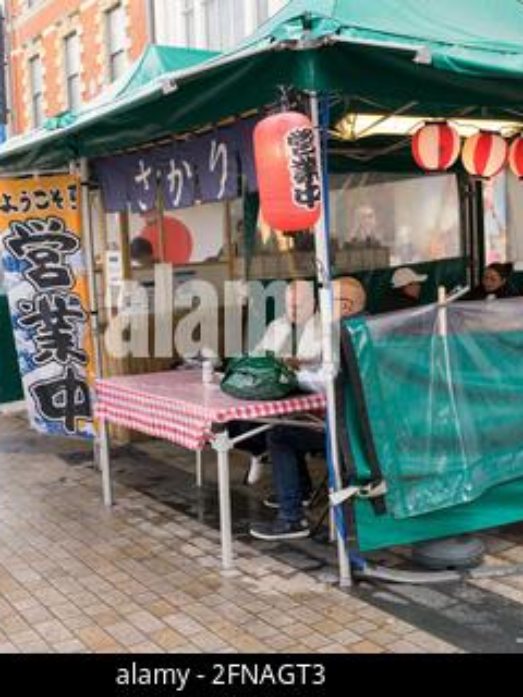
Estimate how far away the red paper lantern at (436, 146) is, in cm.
545.3
